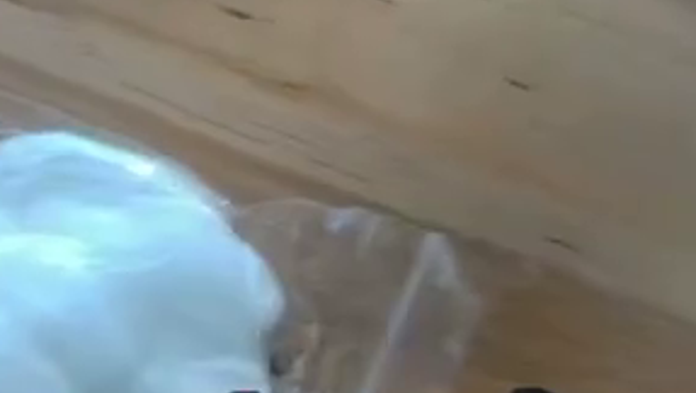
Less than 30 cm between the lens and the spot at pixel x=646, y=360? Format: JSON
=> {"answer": true}
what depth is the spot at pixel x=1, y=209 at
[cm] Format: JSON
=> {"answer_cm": 13.6}
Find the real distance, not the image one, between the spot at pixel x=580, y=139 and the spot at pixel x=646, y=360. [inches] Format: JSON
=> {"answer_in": 1.8}
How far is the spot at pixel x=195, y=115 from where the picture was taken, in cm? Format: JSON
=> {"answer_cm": 15.4}
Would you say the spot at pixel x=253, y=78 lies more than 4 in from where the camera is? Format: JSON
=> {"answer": true}
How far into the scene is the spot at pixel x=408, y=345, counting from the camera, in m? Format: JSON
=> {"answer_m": 0.156}
